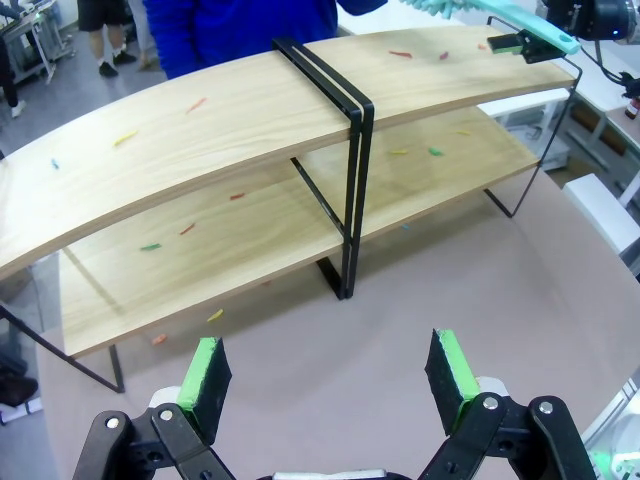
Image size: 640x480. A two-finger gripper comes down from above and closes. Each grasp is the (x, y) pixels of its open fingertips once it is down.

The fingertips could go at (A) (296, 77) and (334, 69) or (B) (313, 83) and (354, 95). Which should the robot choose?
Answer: A

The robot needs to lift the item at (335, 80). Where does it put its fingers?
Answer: [[286, 77], [343, 69]]

